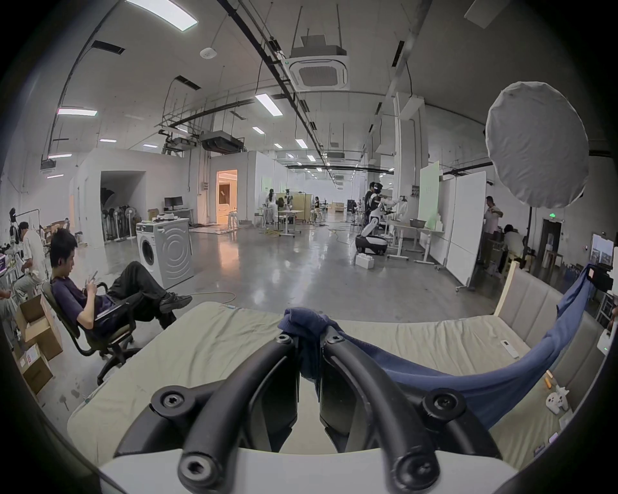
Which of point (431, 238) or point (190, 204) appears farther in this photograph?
point (190, 204)

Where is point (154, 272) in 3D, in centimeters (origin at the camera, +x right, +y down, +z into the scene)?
(-191.6, 31.2, 174.1)

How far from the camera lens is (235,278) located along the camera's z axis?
249.1 cm

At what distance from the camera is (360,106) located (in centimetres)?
501.6

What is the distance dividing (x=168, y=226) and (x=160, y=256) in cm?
37.5

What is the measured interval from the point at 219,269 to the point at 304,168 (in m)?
5.682

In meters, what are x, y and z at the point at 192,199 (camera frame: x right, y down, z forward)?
(-4.552, -1.894, 6.106)

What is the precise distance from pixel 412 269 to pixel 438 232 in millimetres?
1151

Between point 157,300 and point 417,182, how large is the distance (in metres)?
6.410

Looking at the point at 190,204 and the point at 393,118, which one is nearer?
the point at 393,118

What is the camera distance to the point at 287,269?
9.575ft

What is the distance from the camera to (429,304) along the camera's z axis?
6.133ft

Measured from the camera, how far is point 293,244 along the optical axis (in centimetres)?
450.1

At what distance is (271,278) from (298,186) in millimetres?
5433

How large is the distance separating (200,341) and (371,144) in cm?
796.8

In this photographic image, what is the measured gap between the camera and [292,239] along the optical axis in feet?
16.322

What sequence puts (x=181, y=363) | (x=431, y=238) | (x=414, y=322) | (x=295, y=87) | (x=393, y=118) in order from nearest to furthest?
(x=181, y=363) → (x=414, y=322) → (x=295, y=87) → (x=431, y=238) → (x=393, y=118)

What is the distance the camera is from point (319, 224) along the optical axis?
6.935 m

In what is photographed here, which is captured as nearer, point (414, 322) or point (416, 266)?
point (414, 322)

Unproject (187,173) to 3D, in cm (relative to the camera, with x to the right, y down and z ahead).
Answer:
(-483.1, -294.2, 586.6)

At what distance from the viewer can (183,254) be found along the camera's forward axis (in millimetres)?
2084

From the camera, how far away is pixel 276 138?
21.881ft

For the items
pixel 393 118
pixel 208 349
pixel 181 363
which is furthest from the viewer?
pixel 393 118
